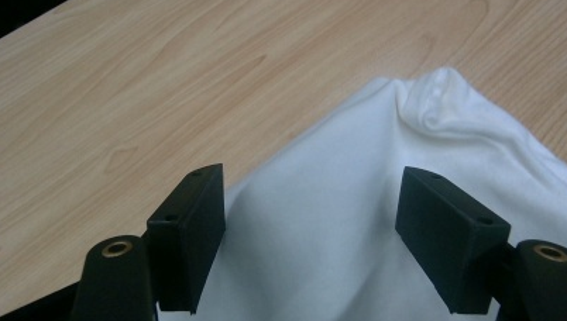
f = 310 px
nearer the camera? point column 559, row 123 or the light wood-grain counter at pixel column 158, row 83
Answer in a sentence.
Answer: The nearer one is point column 559, row 123.
What distance is point column 327, row 145 from the camera at in millimeters? A rough figure will do. Answer in a sentence.
Answer: I'd estimate 123 mm.
From point column 559, row 123, how far is the light wood-grain counter at pixel column 158, row 83 in millimeters? A rough figure will do. Answer in a sentence.
Answer: They're about 210 mm apart.
Report the point-to-point distance between point column 313, row 38 and point column 255, row 23. Measure in millimeters. A rough figure will do. Answer in a sentence.
Answer: I get 44 mm.
